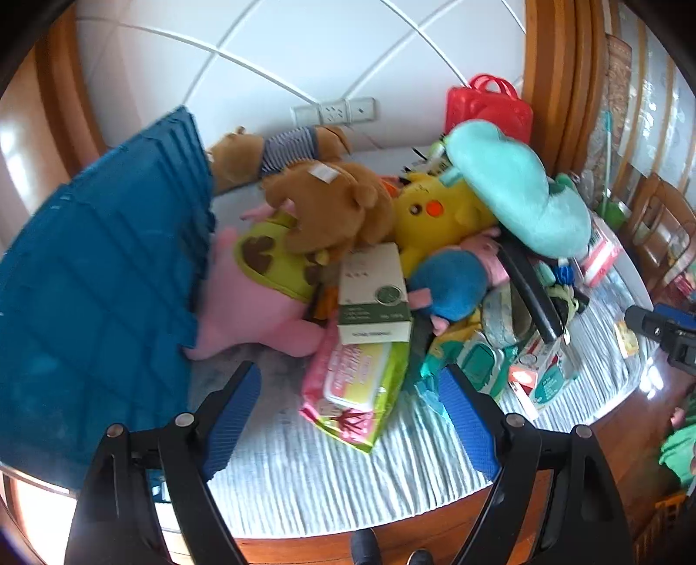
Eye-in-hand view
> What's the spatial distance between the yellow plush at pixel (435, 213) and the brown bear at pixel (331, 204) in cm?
about 18.9 centimeters
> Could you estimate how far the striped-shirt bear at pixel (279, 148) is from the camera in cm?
about 62.0 centimeters
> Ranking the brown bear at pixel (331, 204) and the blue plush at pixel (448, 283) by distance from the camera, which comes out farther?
the blue plush
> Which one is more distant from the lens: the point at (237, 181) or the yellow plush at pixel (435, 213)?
the point at (237, 181)
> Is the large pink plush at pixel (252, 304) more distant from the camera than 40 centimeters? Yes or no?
no
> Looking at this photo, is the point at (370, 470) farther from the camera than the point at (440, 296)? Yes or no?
no
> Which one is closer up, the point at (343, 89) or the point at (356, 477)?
the point at (356, 477)
